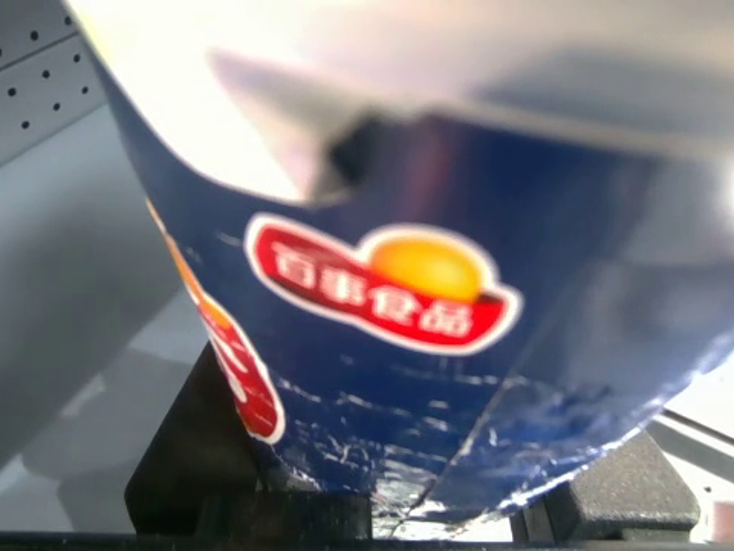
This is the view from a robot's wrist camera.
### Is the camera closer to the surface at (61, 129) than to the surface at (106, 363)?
no

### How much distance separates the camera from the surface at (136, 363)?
Approximately 0.25 m.

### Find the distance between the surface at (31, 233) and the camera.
Looks like 0.28 m.

